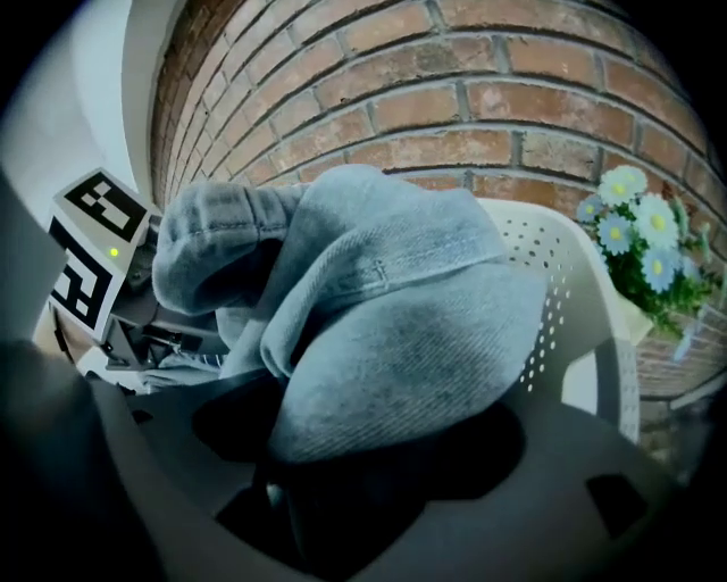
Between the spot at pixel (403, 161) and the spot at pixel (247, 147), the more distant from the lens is the spot at pixel (247, 147).
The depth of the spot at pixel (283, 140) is 9.5 inches.
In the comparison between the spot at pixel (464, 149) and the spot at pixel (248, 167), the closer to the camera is the spot at pixel (464, 149).
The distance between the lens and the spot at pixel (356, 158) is 9.1 inches.
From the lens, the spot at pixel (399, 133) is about 7.0 inches away.
